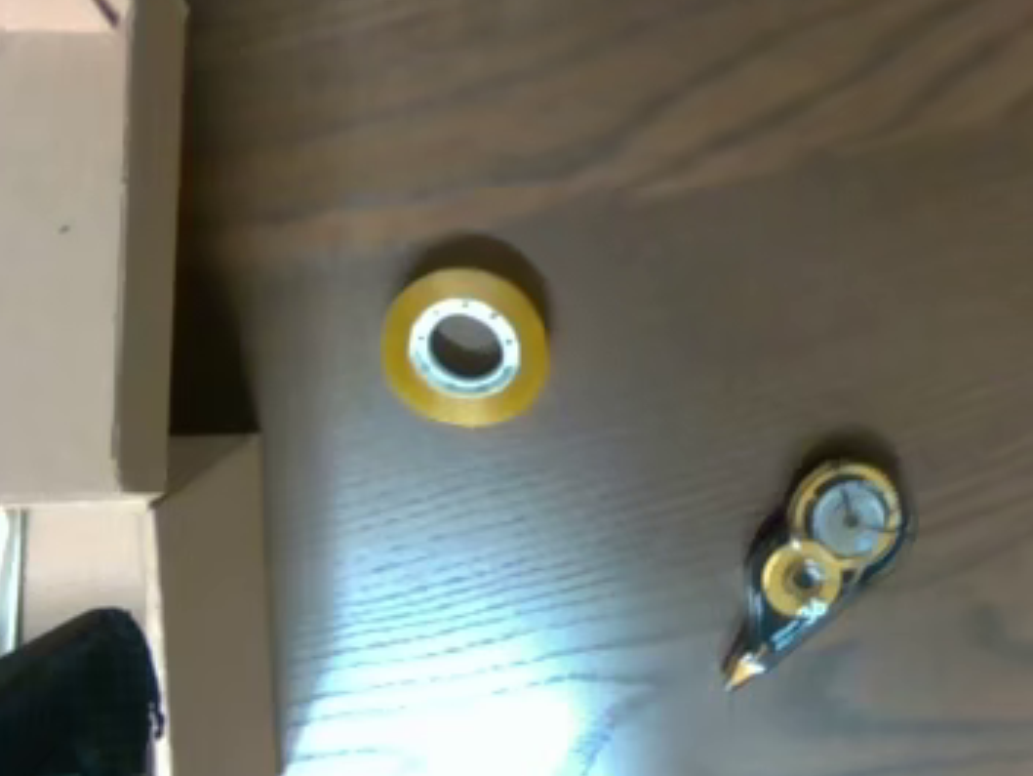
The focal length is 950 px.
Could a parallel gripper set to 20 millimetres close around the yellow-and-silver gadget at (806, 557)? (Y/N)
Answer:
N.
Length of the yellow-and-silver gadget at (806, 557)? I need it in mm.
Answer:
Approx. 81 millimetres.
How far from the camera would you say the yellow-and-silver gadget at (806, 557) is? I need it in mm.
Answer:
Approx. 346 millimetres.
